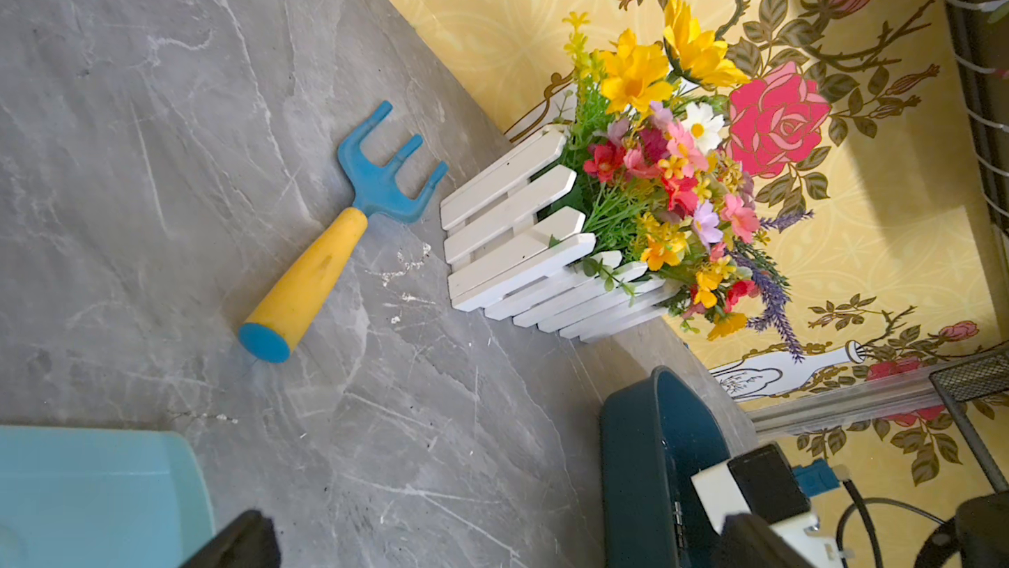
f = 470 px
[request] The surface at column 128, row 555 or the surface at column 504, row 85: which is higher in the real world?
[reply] Of the surface at column 128, row 555 and the surface at column 504, row 85, the surface at column 504, row 85 is higher.
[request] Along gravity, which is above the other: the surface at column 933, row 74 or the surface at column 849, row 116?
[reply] The one that's higher is the surface at column 933, row 74.
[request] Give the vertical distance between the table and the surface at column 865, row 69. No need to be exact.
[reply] The surface at column 865, row 69 is 31 centimetres above the table.
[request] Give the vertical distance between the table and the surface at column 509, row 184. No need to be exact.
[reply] Measured up from the table, the surface at column 509, row 184 is at 7 centimetres.
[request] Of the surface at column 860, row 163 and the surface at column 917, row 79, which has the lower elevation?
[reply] The one that's lower is the surface at column 860, row 163.
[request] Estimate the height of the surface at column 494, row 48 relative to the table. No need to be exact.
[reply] Relative to the table, the height of the surface at column 494, row 48 is 4 centimetres.
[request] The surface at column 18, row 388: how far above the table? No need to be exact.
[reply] Relative to the table, the height of the surface at column 18, row 388 is 0 centimetres.
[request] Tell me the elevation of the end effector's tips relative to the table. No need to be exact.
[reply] The tool tip's height over the table is 15 centimetres.
